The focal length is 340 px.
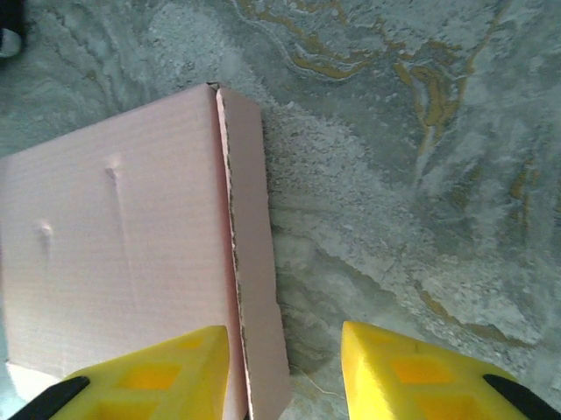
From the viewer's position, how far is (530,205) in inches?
4.26

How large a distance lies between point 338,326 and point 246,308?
42 millimetres

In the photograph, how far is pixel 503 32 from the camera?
10.9 centimetres

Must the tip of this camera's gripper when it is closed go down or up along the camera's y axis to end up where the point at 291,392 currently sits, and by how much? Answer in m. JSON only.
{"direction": "down", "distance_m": 0.047}

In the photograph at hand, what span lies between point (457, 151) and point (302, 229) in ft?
0.219

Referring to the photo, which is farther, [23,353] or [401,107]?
[23,353]

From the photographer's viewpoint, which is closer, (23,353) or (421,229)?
(421,229)

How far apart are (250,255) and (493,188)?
0.089 m

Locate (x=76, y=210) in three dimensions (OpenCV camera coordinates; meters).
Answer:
(-0.105, 0.000, 0.174)

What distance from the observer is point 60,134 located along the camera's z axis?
24.1 centimetres

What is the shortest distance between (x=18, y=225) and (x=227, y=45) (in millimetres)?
166

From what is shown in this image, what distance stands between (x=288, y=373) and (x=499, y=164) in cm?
12.1

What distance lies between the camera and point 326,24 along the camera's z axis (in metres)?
0.138

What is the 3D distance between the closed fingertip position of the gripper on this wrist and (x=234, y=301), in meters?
0.039

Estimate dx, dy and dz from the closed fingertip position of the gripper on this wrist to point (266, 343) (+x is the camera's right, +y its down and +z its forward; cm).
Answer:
(-0.7, 1.9, 4.7)

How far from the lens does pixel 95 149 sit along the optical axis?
0.163 m

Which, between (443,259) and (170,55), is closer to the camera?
(443,259)

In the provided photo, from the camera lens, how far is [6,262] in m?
0.217

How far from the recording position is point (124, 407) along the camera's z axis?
0.059 meters

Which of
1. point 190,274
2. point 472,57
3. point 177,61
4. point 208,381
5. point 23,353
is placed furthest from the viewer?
point 23,353

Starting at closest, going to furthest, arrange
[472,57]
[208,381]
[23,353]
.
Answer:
[208,381]
[472,57]
[23,353]

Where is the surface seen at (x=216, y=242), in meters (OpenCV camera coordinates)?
(-0.024, 0.012, 0.128)

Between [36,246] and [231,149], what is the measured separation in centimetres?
14.9

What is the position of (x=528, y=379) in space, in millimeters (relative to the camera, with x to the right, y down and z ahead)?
(81, 55, 111)

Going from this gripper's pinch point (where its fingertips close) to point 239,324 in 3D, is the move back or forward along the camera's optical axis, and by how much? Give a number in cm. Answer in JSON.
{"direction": "forward", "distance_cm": 3.4}

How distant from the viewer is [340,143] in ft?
0.454

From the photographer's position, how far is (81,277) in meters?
0.174
